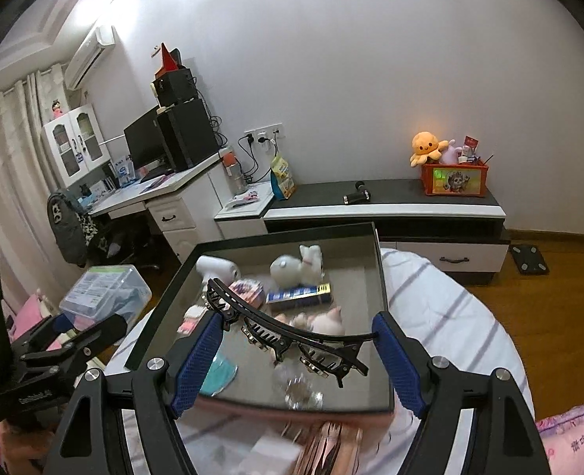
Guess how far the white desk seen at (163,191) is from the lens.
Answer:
approx. 1074 mm
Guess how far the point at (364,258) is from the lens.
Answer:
approx. 322 mm
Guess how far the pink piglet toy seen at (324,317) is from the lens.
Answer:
approx. 223 mm
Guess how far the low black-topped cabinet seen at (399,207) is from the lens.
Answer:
approx. 986 mm
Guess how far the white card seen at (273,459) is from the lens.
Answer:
approx. 136 mm
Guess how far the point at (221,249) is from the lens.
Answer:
approx. 376 mm
